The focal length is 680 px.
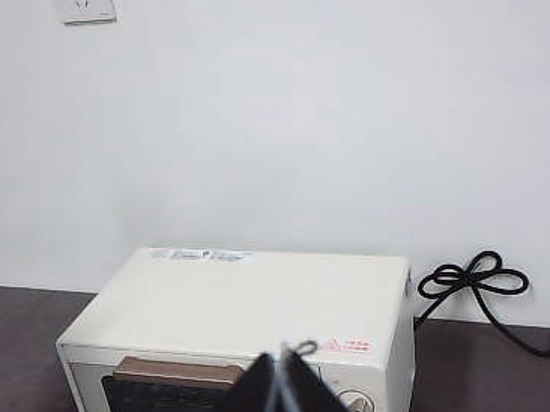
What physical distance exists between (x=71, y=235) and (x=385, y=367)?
2.224 ft

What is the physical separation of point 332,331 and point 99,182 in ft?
1.76

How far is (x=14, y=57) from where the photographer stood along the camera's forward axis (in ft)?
3.30

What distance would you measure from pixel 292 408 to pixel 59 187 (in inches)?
41.30

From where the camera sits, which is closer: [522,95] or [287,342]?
[287,342]

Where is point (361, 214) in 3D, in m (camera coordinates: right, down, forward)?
(0.124, 0.012, 0.966)

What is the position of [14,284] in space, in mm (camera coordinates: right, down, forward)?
(-467, 142, 1217)

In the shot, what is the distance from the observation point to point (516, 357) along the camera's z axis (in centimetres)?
91.1

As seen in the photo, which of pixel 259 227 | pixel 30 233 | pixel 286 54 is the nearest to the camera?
pixel 286 54

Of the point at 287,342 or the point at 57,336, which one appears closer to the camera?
the point at 287,342

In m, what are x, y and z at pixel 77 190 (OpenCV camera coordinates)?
(-0.314, -0.025, 1.085)

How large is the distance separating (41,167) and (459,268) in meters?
0.66

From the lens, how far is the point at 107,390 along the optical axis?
29.26 inches

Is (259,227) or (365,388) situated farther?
(259,227)

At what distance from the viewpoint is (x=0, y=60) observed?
1.01 metres

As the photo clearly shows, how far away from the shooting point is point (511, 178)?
88.0 cm

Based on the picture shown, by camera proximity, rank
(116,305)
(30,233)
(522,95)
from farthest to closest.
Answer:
(30,233)
(522,95)
(116,305)

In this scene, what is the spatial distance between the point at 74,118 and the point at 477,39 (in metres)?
0.58

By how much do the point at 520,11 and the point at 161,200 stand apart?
1.866ft

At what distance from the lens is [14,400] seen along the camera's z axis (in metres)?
0.95

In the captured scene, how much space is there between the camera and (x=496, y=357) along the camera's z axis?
0.92 m

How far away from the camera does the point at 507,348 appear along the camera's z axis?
92.9 cm

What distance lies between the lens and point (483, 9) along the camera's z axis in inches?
31.51
